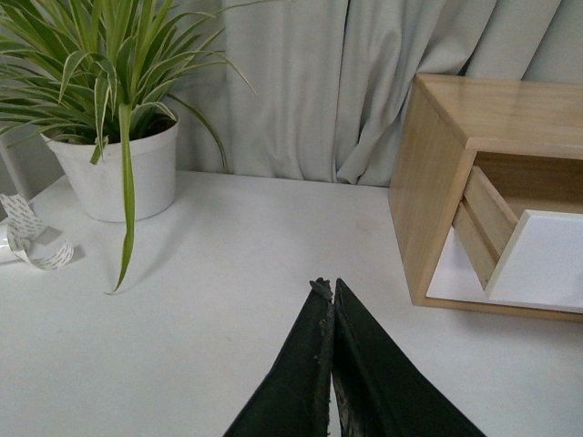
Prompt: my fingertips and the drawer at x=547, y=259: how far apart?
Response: 22 cm.

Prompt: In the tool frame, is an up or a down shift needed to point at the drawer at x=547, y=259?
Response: Down.

